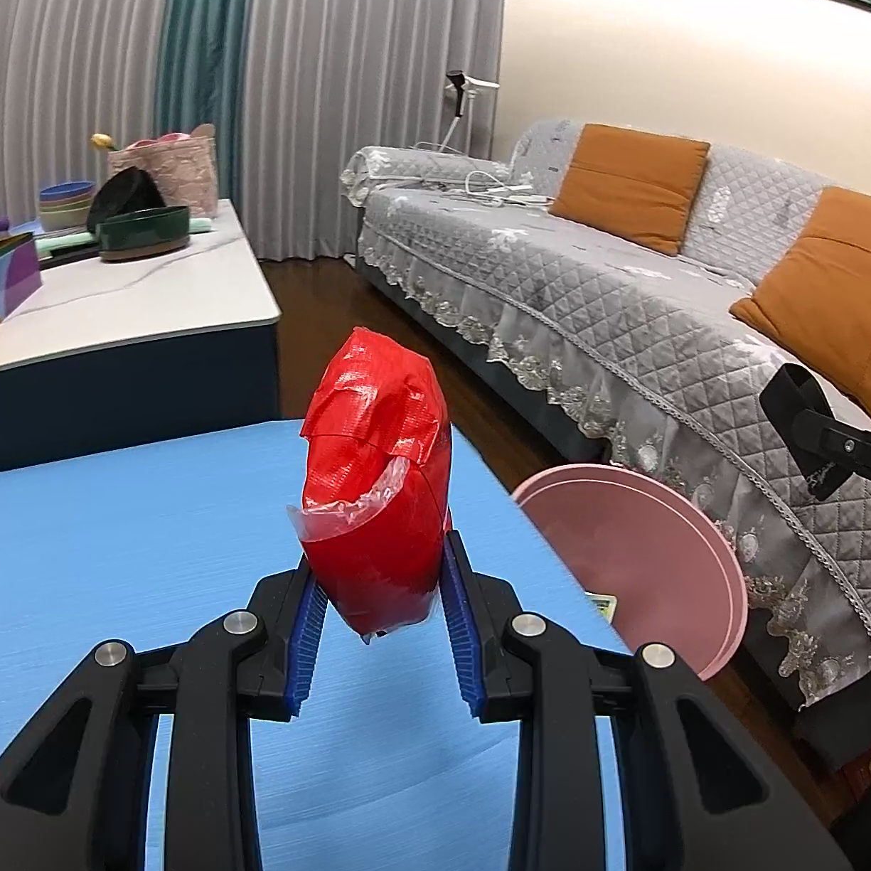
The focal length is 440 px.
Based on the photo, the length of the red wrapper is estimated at 3 inches.
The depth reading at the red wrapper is 3 inches.
